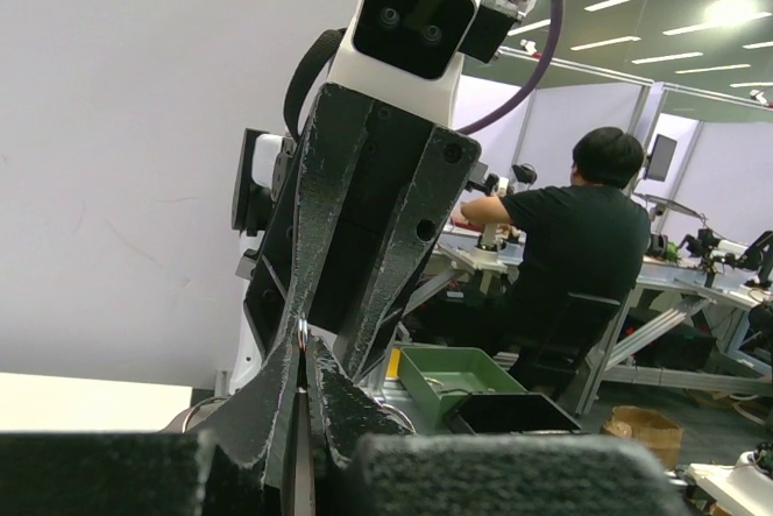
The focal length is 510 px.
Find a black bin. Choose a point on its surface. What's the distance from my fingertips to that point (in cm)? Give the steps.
Where the fingertips would meet: pixel (306, 347), depth ~ 14.9 cm
Black bin: pixel (491, 412), depth ~ 85.5 cm
Ahead = object depth - fingertip depth = 85.5 - 14.9 = 70.6 cm
Right of the fingertips ~ 30.8 cm
Down from the fingertips ~ 19.9 cm
Distance = sqrt(ahead**2 + right**2 + down**2) = sqrt(70.6**2 + 30.8**2 + 19.9**2) = 79.6 cm
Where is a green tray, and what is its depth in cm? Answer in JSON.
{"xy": [460, 367], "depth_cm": 106.4}
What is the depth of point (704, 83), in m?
3.02
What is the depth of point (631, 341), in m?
2.77
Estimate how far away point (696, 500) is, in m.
0.78
